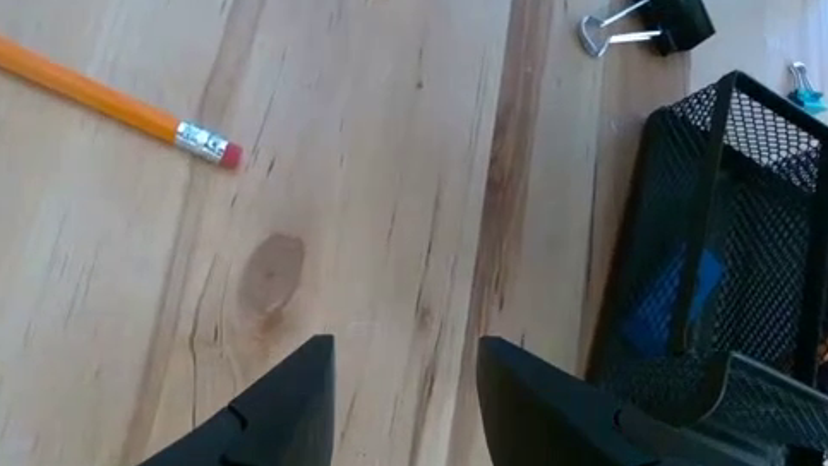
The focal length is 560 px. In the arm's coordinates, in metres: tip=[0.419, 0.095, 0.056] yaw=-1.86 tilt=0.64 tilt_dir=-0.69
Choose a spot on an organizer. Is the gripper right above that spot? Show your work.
Organizer: pixel (763, 298)
Spot straight below the gripper: (339, 369)
Gap right in the image ≈ 0.169 m
Gap up in the image ≈ 0.029 m
Image right, in the arm's axes = (cos(yaw), sin(yaw)) = (cos(-1.86), sin(-1.86)) = (-0.285, -0.958)
Image up, in the arm's axes = (-sin(yaw), cos(yaw)) = (0.958, -0.285)
Move = gap right × image right + gap up × image up = 0.169 × (-0.285, -0.958) + 0.029 × (0.958, -0.285) = (-0.020, -0.170) m
Goal = tip + move = (0.419, 0.095) + (-0.020, -0.170) = (0.399, -0.075) m
Length of the move = √((-0.020)² + (-0.170)²) = 0.171 m
Lined up (within 0.02 m)? 0.171 ≥ 0.02, so no
